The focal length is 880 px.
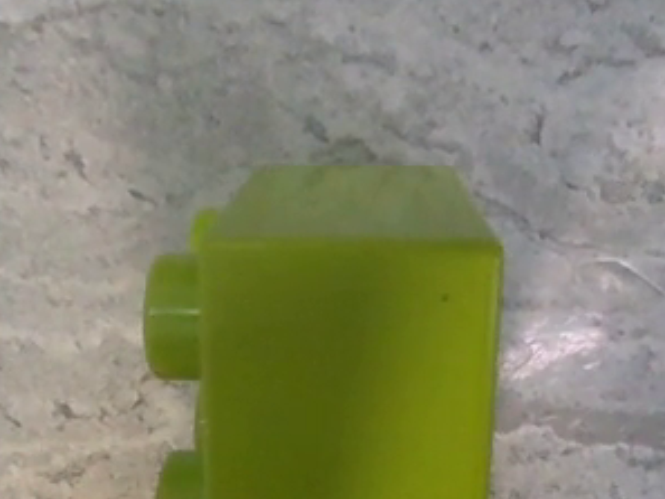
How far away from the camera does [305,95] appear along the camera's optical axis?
0.089 metres

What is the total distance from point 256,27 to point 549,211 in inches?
1.45

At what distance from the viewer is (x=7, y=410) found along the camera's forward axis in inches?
3.60

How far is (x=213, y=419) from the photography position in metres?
0.054

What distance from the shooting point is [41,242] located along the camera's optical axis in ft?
0.290

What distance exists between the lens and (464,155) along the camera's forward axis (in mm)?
93

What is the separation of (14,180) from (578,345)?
64 millimetres

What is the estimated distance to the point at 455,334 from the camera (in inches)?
2.09

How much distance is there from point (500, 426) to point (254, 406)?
0.054m

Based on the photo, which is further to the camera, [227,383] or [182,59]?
[182,59]

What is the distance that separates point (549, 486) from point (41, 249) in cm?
6.3

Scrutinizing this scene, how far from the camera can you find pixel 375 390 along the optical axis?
5.4cm

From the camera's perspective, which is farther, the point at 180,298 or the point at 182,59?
the point at 182,59

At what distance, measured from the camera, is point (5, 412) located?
92 mm

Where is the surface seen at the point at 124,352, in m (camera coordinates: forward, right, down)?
(0.092, -0.022, 0.011)

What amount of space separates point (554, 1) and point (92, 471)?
0.070 m

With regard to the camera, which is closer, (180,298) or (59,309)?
(180,298)

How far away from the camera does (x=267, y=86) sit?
88 mm

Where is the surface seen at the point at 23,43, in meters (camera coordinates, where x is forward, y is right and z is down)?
(0.084, -0.030, -0.020)

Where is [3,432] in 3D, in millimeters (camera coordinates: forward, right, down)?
(92, -35, 20)

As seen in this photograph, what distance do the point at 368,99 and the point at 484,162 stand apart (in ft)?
0.047
